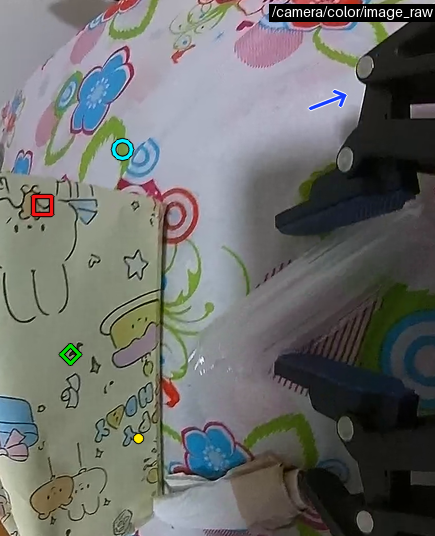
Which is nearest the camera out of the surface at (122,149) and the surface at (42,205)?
The surface at (42,205).
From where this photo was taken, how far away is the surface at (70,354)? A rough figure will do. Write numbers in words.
Eleven centimetres.
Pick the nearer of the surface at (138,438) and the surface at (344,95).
The surface at (344,95).
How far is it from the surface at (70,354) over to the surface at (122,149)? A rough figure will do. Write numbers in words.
Fourteen centimetres.
